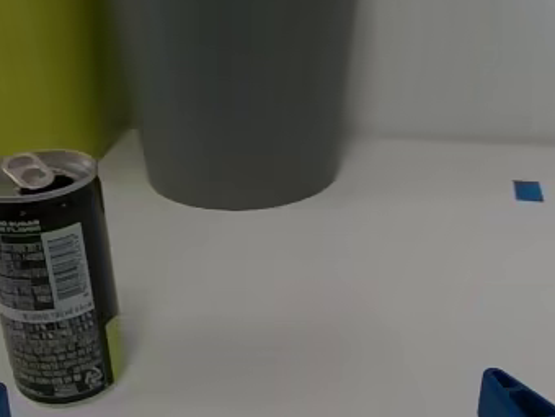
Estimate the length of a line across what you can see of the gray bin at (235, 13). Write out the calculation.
Actual size ≈ 16.0 cm
Edges: (121, 31), (351, 31)
Size in pixels = 351 − 121 = 230 px
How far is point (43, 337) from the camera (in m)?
0.268
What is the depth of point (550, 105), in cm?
55.6
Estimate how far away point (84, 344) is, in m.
0.275
